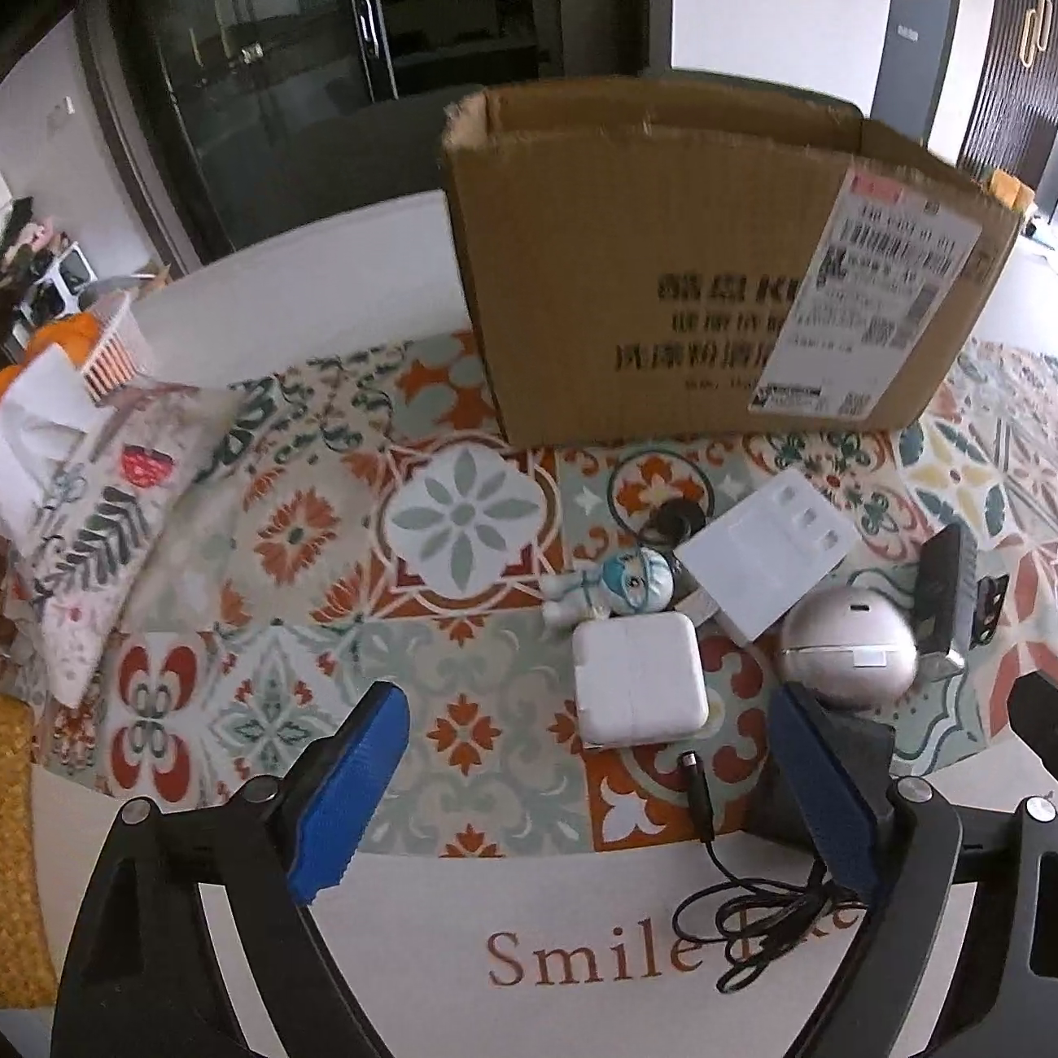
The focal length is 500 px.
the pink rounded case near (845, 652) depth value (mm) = 164
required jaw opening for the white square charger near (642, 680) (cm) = 4.4
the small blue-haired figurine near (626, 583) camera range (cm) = 18.7
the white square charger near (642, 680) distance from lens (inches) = 6.5
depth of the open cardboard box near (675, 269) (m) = 0.154
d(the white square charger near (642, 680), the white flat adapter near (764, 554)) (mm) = 76
